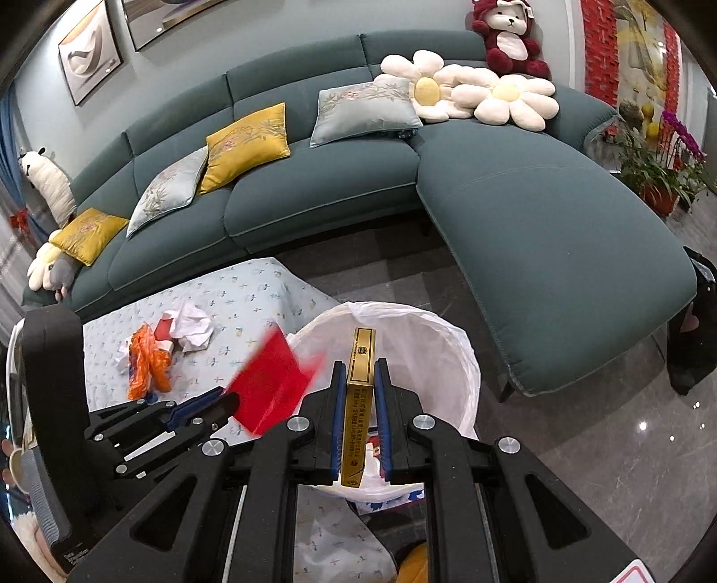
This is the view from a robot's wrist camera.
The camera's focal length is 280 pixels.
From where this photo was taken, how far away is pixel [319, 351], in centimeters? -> 39.5 centimeters
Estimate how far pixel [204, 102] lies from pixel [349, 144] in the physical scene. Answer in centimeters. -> 92.1 centimeters
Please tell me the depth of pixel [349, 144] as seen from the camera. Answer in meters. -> 0.901 meters
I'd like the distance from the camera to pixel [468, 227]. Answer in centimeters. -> 58.1 centimeters
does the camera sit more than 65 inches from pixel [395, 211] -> No
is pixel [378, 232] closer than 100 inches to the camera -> Yes
